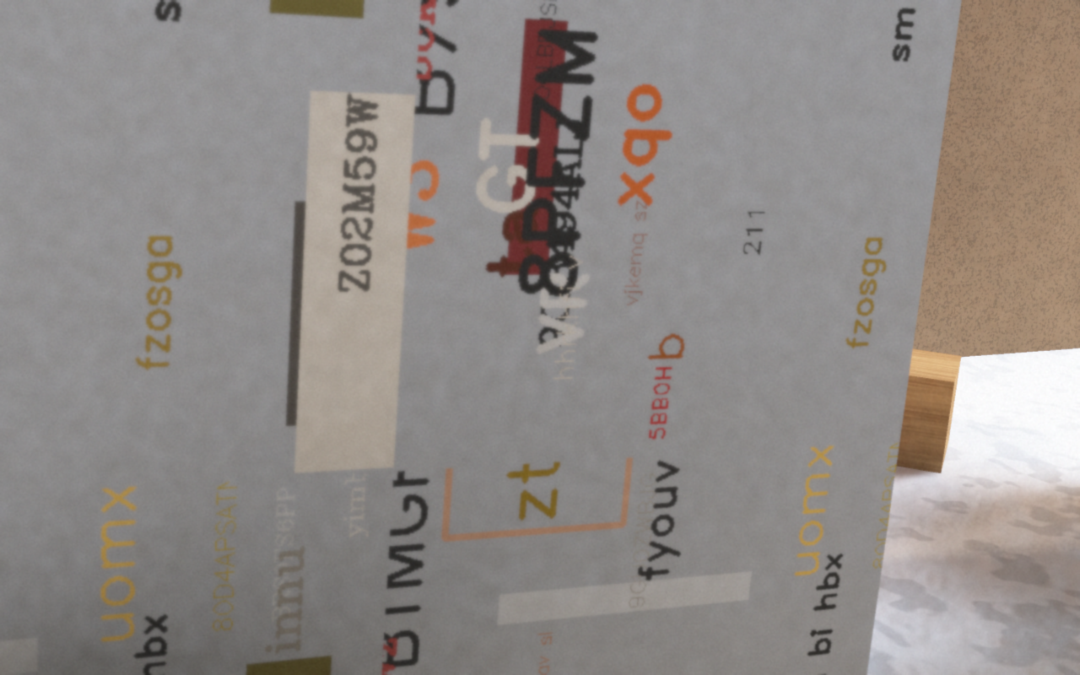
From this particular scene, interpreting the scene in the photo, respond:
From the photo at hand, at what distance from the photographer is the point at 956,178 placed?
0.404m

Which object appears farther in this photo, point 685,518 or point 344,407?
point 685,518

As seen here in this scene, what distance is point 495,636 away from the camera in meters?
0.187

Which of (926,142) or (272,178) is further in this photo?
(926,142)

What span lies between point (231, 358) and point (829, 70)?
7.7cm

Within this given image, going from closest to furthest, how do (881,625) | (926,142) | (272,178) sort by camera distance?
1. (272,178)
2. (926,142)
3. (881,625)

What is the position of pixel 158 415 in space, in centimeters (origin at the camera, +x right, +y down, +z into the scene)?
(-4.0, 0.8, 16.4)

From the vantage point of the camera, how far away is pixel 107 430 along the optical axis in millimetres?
162

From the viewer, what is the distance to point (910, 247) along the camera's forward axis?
19.5cm

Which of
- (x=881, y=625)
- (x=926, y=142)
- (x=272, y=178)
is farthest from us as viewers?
(x=881, y=625)

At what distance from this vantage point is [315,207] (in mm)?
165

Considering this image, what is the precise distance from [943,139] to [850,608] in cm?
22.0

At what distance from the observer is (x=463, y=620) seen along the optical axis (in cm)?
18.4

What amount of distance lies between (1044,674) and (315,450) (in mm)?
122

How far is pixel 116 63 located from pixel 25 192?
15 millimetres

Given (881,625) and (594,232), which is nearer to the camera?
(594,232)

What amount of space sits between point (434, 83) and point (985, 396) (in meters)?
0.251

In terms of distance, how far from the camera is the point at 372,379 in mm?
172

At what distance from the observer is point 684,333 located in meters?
0.186

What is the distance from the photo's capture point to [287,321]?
6.57 inches

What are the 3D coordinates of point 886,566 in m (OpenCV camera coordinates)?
(0.059, 0.039, 0.268)

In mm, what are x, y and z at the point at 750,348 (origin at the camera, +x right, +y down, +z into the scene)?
(26, 1, 190)
